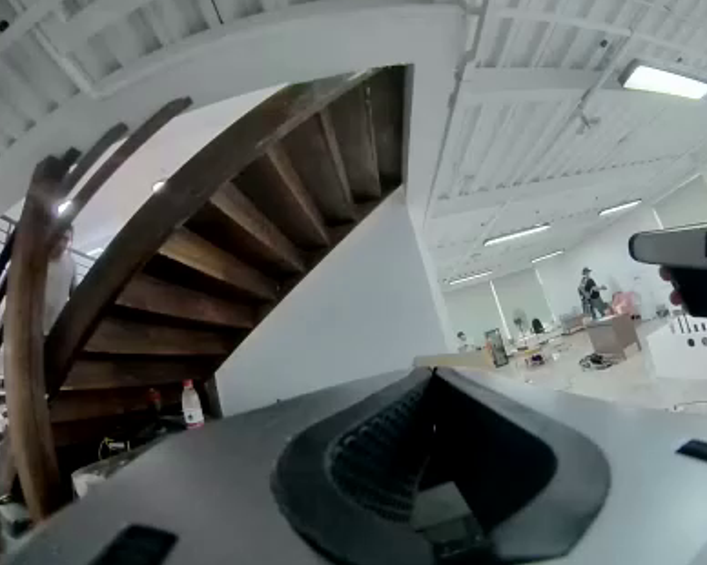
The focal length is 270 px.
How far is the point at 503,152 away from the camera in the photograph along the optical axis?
1953mm

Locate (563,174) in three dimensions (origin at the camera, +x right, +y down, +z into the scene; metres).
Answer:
(2.454, -1.242, 2.446)

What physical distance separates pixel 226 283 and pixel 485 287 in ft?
18.03

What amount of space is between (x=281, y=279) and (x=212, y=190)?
47.54 inches

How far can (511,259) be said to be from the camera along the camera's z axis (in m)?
4.86

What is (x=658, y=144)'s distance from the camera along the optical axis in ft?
5.96

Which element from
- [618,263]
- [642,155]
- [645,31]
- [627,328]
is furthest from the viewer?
[618,263]

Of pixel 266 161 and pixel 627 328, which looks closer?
pixel 266 161

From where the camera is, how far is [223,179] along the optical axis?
0.93m

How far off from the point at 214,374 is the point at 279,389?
544mm

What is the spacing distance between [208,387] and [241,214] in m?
1.52

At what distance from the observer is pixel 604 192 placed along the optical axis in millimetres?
2908

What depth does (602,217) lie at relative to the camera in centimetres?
375.2

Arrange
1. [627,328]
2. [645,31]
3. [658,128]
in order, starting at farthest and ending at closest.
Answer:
1. [627,328]
2. [658,128]
3. [645,31]

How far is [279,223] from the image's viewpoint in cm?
159.7

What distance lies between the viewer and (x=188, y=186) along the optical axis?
3.062 ft

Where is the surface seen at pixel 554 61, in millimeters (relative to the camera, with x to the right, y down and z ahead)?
(1162, -1347, 1027)

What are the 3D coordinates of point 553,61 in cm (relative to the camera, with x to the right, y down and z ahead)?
(114.7, -134.2, 102.8)

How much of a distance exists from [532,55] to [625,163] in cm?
287.0

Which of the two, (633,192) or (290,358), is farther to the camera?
(633,192)

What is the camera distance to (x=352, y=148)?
4.819 ft

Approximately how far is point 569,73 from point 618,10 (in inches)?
20.52

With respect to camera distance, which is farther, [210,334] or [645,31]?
[210,334]
